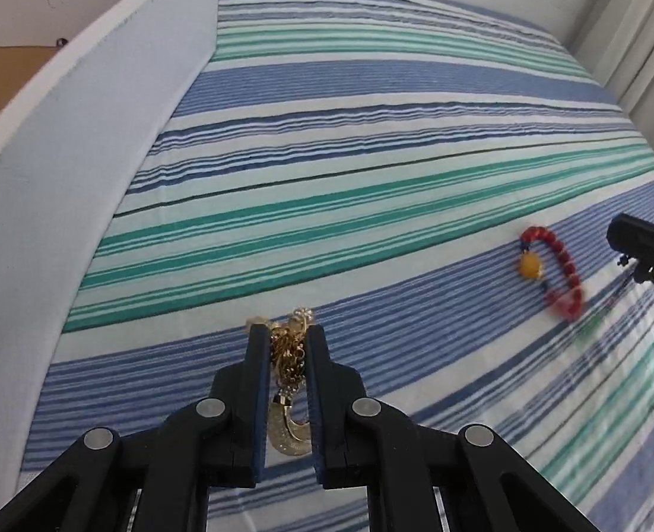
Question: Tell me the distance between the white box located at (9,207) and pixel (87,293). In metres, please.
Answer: 0.077

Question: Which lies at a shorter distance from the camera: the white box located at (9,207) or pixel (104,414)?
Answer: white box located at (9,207)

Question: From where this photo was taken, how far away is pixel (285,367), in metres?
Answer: 0.115

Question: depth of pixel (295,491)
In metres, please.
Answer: 0.141

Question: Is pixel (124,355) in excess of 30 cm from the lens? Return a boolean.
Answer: False

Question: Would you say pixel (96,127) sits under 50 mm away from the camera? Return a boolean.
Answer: False

